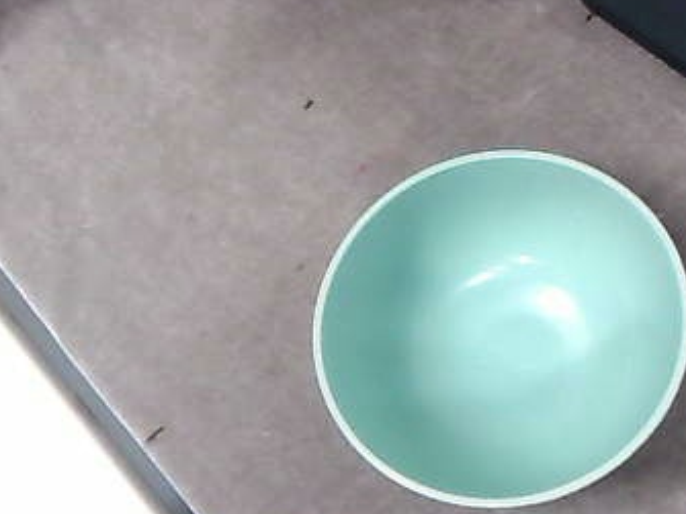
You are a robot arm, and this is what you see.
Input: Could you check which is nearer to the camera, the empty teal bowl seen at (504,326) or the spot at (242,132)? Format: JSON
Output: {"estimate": "empty teal bowl seen at (504,326)"}
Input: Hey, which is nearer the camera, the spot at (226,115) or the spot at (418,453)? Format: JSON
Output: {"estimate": "spot at (418,453)"}
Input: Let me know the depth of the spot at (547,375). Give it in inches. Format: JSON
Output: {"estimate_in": 13.1}
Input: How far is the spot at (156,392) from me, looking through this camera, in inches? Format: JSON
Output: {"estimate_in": 15.0}
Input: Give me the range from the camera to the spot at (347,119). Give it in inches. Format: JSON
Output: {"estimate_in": 16.0}
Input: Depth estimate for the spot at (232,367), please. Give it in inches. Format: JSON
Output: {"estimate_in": 14.8}
